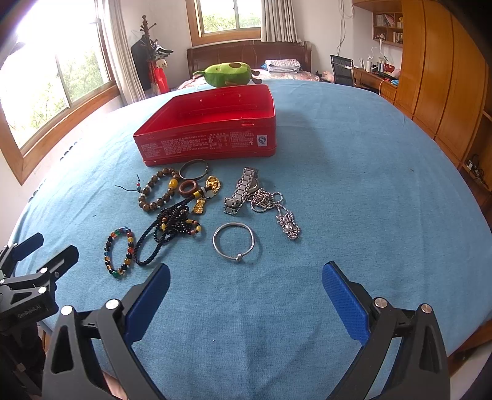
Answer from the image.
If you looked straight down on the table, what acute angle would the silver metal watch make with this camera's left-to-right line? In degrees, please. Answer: 62 degrees
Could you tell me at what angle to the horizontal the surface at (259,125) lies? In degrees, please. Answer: 88 degrees
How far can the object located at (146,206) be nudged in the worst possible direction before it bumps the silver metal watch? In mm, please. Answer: 85 mm
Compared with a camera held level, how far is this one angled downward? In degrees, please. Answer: 48 degrees
